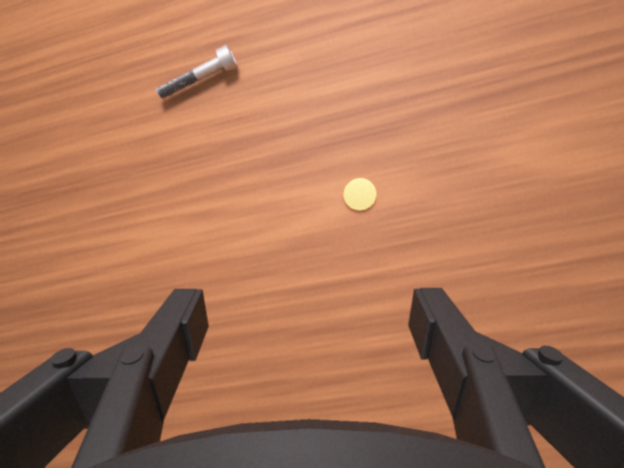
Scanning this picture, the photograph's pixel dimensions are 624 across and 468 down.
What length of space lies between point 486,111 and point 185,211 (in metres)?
0.197

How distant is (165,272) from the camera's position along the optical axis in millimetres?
225

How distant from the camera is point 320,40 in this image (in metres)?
0.225

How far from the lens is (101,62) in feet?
0.825

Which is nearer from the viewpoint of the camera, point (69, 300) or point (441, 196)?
point (441, 196)

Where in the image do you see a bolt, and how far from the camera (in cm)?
(200, 72), 22.5 cm

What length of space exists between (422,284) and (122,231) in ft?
0.652

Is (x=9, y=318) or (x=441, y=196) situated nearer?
(x=441, y=196)

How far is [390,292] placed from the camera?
0.655 ft

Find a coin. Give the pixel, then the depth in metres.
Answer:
(360, 194), 0.207 metres

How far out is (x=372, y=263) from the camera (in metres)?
0.203

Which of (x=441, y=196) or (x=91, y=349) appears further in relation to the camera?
(x=91, y=349)

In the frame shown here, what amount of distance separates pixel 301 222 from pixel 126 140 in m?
0.140

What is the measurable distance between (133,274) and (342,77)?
18.9cm

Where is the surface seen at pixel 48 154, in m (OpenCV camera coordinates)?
(-0.193, -0.058, 0.250)

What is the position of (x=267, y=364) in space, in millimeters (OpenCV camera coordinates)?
(-27, 79, 207)

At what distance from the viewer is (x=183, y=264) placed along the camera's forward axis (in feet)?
0.732

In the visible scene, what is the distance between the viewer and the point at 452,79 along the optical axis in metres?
0.207

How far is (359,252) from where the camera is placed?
205 mm
